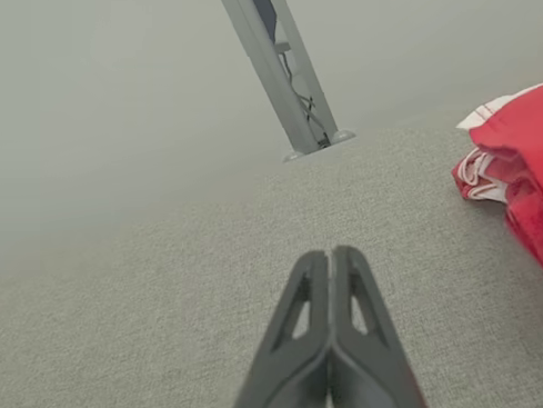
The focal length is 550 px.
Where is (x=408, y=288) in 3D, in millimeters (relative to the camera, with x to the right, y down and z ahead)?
(71, 44, 278)

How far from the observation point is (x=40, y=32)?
2.398 ft

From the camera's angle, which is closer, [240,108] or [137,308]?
[137,308]

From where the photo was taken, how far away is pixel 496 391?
0.21 meters

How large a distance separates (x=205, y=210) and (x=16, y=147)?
1.532 feet

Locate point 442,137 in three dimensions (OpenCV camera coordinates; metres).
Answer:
(0.128, -0.051, 0.401)

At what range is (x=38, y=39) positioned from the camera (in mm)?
735

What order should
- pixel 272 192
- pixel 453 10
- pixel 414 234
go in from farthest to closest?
pixel 453 10, pixel 272 192, pixel 414 234

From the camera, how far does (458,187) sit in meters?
0.33

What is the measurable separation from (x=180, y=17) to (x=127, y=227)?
33.0 centimetres

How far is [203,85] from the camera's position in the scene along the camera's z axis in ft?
2.49

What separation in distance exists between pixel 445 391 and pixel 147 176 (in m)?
0.67

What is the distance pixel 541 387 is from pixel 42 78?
0.73 meters

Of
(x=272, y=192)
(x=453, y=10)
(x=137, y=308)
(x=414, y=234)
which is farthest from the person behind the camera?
(x=453, y=10)

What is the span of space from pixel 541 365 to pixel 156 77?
25.52 inches

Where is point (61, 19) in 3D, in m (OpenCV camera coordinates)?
(-0.266, -0.234, 0.721)

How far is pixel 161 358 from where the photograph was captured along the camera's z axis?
320 mm

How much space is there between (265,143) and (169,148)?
0.455 feet

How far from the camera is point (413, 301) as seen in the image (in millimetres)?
268

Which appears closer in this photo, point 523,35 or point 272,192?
point 272,192

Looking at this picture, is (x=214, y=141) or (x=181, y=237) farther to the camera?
(x=214, y=141)

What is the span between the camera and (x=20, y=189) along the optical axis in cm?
84.3

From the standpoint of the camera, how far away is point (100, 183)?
834mm
